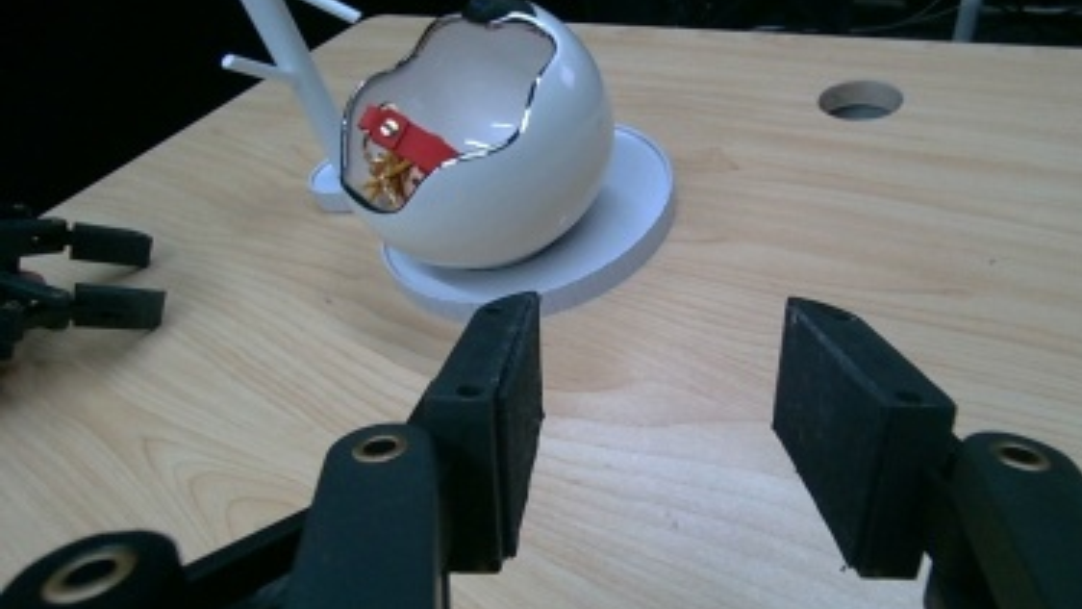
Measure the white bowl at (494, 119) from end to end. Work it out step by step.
True size: about 12.1 cm
Opposite edges: (377, 232), (587, 51)
Apparent size = sqrt((587 - 377)^2 + (232 - 51)^2) = 277 px
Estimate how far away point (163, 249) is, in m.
0.42
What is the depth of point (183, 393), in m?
0.32
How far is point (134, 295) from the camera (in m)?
0.34
